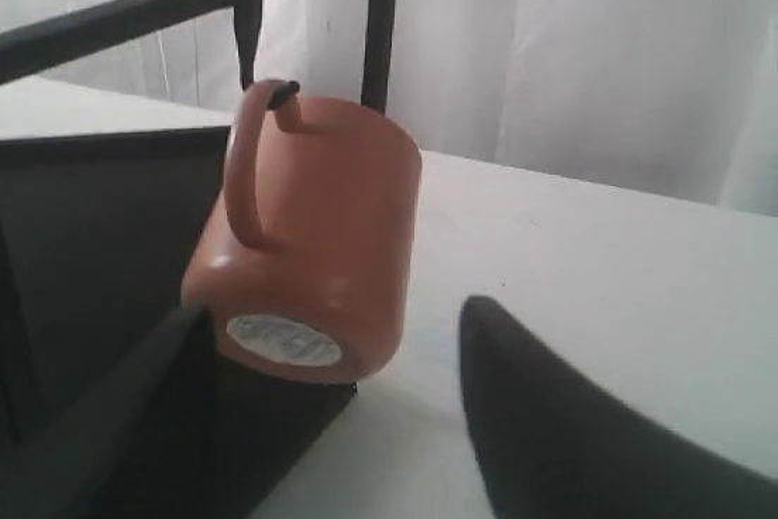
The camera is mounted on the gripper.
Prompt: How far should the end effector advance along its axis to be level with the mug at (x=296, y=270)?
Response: 12.2 centimeters forward.

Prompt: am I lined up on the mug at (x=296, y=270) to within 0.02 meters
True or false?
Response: False.

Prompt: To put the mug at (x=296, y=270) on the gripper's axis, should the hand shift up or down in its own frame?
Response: Down.

